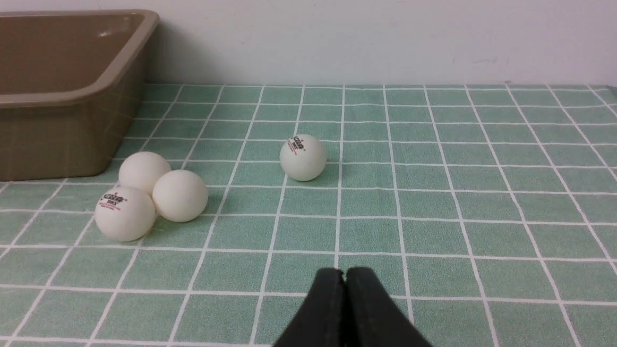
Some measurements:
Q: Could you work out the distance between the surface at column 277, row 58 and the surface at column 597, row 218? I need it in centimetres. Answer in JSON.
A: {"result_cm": 37.9}
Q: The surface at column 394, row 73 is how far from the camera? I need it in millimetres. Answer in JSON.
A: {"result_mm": 582}
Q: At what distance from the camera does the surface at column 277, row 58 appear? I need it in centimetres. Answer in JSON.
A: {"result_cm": 58.1}
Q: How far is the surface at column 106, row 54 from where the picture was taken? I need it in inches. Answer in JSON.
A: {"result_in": 21.9}
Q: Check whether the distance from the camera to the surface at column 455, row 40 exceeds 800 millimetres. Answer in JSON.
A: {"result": false}
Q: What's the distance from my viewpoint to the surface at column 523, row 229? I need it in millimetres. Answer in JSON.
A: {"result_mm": 362}
